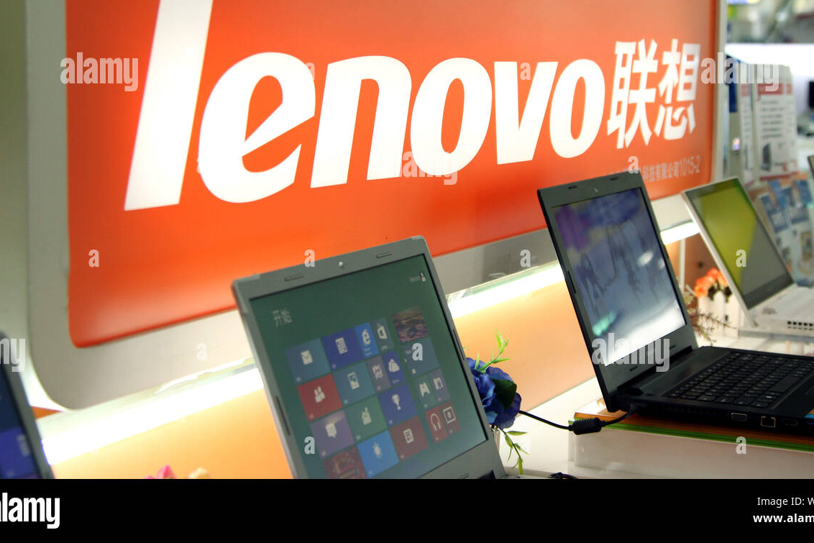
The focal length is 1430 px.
Out of the laptop on display stand @ column 367, row 368 and the black laptop keyboard @ column 746, row 380, closest to the camera is the laptop on display stand.
Edge to edge, the laptop on display stand @ column 367, row 368 spans 0.3 metres.
